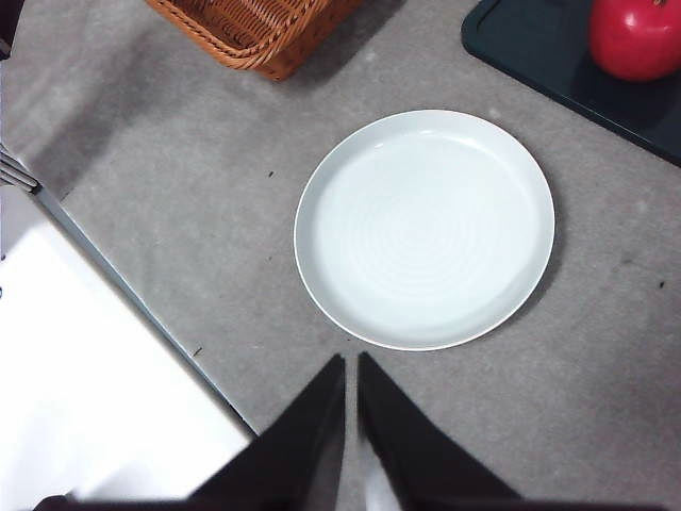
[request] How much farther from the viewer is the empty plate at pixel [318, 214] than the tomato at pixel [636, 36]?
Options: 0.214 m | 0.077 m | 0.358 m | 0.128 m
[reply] 0.077 m
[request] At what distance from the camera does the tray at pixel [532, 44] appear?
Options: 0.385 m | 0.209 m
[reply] 0.385 m
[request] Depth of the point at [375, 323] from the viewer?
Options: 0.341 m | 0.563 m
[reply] 0.341 m
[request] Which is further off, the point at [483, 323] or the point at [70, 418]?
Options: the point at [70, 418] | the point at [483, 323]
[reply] the point at [70, 418]
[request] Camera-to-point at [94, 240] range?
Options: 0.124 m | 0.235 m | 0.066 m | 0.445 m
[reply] 0.445 m
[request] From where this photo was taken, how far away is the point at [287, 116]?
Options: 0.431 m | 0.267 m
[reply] 0.431 m
